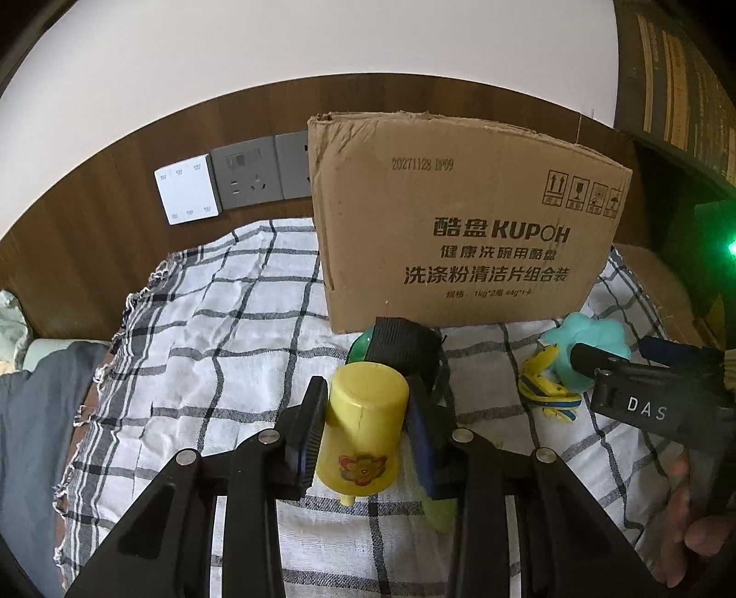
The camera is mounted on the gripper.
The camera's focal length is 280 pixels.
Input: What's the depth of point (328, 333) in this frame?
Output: 21.0 cm
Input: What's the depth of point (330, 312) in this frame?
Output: 19.8 cm
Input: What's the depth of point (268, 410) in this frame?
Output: 16.6 cm
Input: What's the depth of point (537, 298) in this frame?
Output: 19.5 cm
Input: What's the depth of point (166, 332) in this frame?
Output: 22.8 cm
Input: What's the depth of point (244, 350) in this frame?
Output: 19.8 cm
